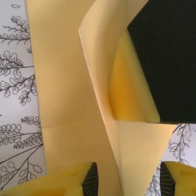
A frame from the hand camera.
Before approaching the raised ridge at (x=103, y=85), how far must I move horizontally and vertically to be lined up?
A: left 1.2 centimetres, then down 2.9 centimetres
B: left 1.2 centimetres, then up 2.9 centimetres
B
